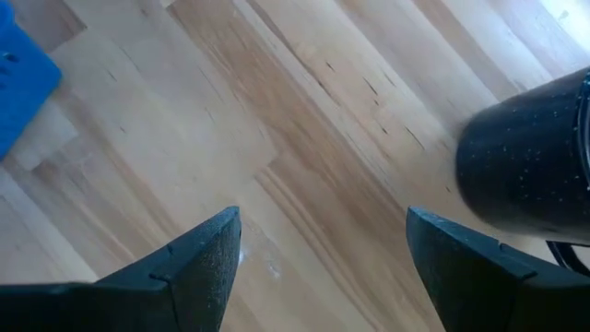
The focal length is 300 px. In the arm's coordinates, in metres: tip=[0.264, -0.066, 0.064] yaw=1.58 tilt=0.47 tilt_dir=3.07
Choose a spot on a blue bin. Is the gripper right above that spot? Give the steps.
Blue bin: pixel (29, 72)
Going straight down, the gripper lands at: (312, 210)
Offset right in the image: about -0.153 m
Offset up in the image: about 0.073 m
Image right, in the arm's axes = (cos(yaw), sin(yaw)) = (cos(1.58), sin(1.58)) = (-0.009, 1.000)
Image up, in the arm's axes = (-sin(yaw), cos(yaw)) = (-1.000, -0.009)
Move = offset right * image right + offset up * image up = -0.153 * (-0.009, 1.000) + 0.073 * (-1.000, -0.009) = (-0.072, -0.154) m
Target = tip + move = (0.264, -0.066) + (-0.072, -0.154) = (0.192, -0.220) m
Distance to move = sqrt((-0.072)^2 + (-0.154)^2) = 0.170 m
Lined up (within 0.02 m)? 0.170 >= 0.02, so no
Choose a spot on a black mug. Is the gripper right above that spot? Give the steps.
Black mug: pixel (523, 169)
Going straight down, the gripper lands at: (312, 210)
Offset right in the image: about 0.098 m
Offset up in the image: about 0.022 m
Image right, in the arm's axes = (cos(yaw), sin(yaw)) = (cos(1.58), sin(1.58)) = (-0.009, 1.000)
Image up, in the arm's axes = (-sin(yaw), cos(yaw)) = (-1.000, -0.009)
Move = offset right * image right + offset up * image up = 0.098 * (-0.009, 1.000) + 0.022 * (-1.000, -0.009) = (-0.023, 0.098) m
Target = tip + move = (0.264, -0.066) + (-0.023, 0.098) = (0.241, 0.032) m
Distance to move = sqrt((-0.023)^2 + 0.098^2) = 0.101 m
Lined up (within 0.02 m)? 0.101 >= 0.02, so no
